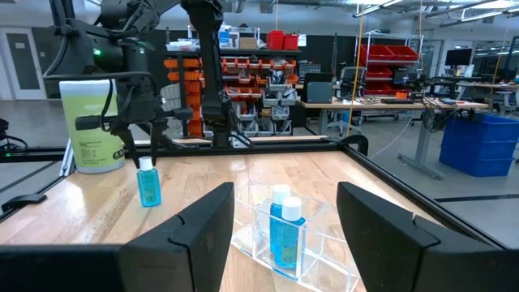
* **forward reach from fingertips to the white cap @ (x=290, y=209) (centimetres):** 16.2
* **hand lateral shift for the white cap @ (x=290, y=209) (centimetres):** 2.3 to the right
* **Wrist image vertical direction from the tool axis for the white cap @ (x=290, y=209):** down
